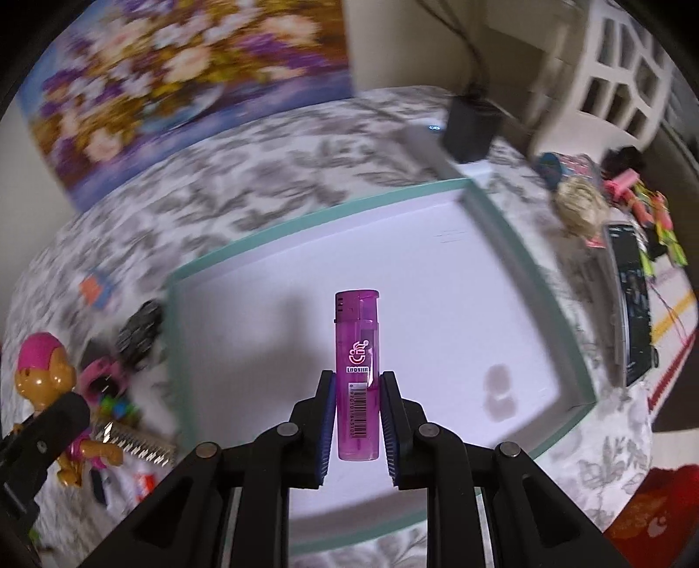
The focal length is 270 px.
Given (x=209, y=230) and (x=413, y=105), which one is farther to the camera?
(x=413, y=105)

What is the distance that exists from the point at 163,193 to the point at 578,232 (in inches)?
21.39

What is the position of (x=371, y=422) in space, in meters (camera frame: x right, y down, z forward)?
(0.007, 0.048, 0.106)

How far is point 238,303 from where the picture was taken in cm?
20.9

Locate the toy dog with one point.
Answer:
[41, 373]

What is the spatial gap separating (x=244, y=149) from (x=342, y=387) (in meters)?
0.344

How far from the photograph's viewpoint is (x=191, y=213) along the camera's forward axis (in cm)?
25.7

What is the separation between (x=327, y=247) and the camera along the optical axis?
0.224 meters

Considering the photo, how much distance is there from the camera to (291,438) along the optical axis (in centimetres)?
7.1

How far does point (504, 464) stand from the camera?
56 mm

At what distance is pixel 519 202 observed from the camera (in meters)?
0.247

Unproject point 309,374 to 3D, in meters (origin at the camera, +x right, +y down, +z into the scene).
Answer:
(-0.032, 0.047, 0.185)

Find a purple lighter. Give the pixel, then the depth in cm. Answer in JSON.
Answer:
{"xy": [356, 362], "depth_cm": 11.0}

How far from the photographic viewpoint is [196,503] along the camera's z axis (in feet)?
0.139

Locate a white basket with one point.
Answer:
(620, 74)

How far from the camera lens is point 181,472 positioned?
51 millimetres

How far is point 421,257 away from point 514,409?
0.474 feet

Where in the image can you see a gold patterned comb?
(135, 443)

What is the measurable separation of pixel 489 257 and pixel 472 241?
22mm

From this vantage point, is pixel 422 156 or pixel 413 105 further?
pixel 413 105

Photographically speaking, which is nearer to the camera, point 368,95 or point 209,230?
point 209,230
